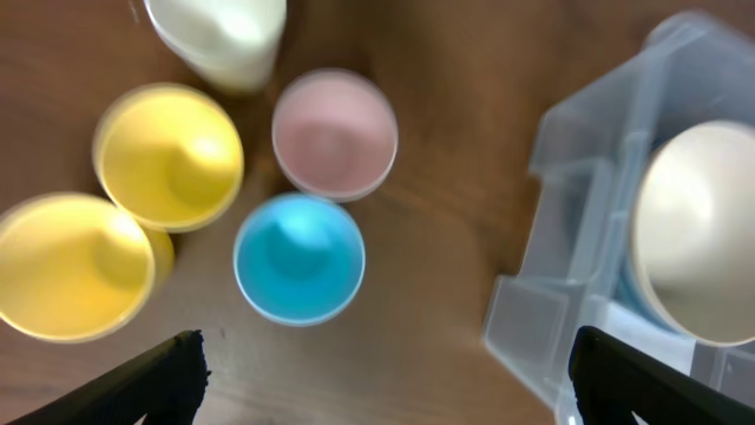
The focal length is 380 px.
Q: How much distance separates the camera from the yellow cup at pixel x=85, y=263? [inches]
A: Its depth is about 9.9in.
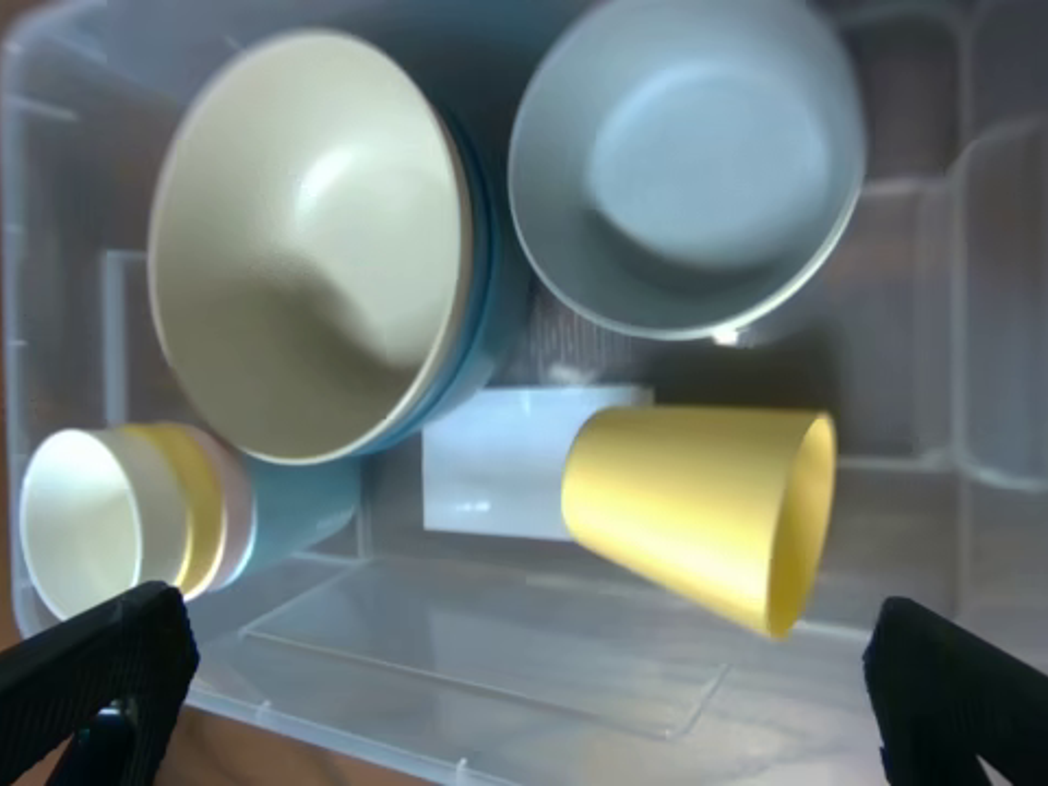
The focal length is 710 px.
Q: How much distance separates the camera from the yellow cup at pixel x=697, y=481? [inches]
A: Its depth is about 9.1in.
